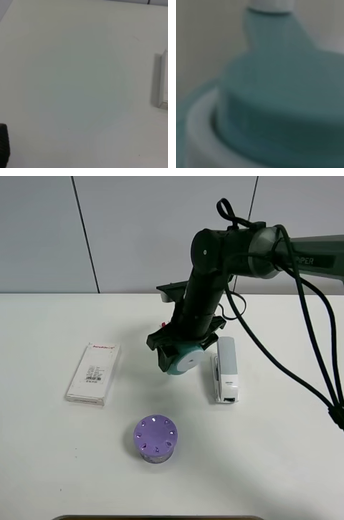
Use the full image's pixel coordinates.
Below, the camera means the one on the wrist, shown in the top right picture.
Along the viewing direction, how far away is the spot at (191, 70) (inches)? 7.7 in
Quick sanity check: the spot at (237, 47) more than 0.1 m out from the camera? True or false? true
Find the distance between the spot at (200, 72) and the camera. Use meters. 0.195 m
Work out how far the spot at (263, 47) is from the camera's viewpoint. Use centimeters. 19.8 cm
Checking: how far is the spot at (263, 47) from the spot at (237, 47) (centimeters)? 1.5 cm
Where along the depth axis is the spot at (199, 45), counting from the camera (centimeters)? 19.2 cm
